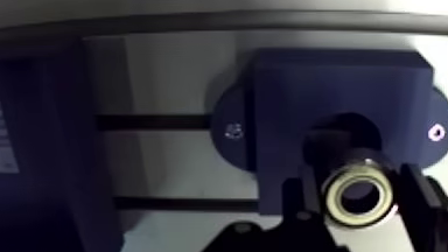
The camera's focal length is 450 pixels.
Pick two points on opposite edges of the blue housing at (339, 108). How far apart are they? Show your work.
True span ≈ 10.4 cm
Opposite edges: (216, 148), (431, 80)
Apparent span = √((431 − 216)² + (148 − 80)²) = 225 px
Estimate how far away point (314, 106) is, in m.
0.188
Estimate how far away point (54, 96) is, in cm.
17.8
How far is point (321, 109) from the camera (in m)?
0.188
